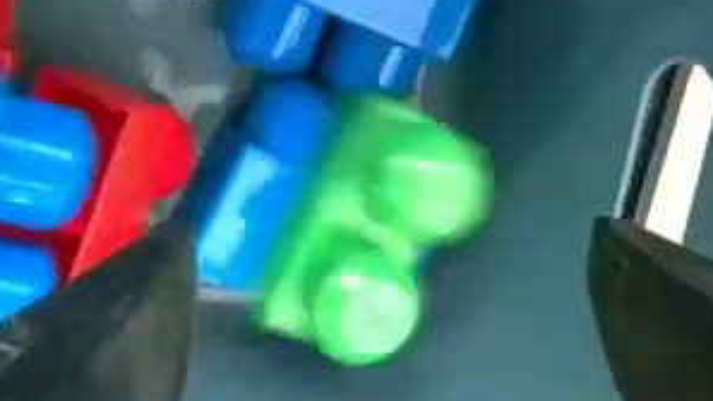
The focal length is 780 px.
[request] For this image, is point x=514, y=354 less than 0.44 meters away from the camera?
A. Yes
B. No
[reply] A
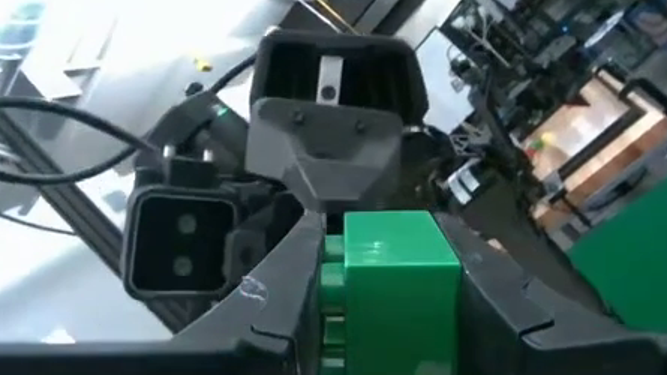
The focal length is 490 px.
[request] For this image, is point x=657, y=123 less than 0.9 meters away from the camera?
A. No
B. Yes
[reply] A
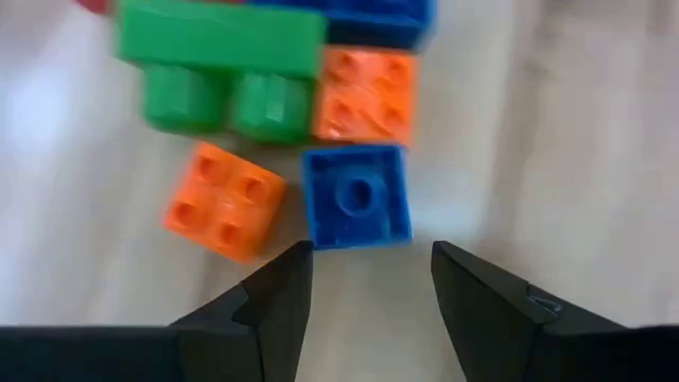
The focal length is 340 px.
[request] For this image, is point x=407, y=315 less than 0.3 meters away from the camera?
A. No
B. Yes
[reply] B
